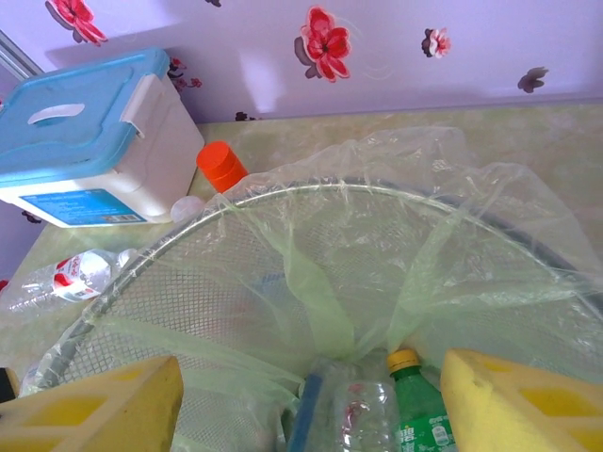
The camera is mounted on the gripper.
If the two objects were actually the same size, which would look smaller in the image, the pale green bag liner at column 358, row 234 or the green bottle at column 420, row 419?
the green bottle
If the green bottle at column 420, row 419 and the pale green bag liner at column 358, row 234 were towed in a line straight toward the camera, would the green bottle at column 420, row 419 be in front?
no
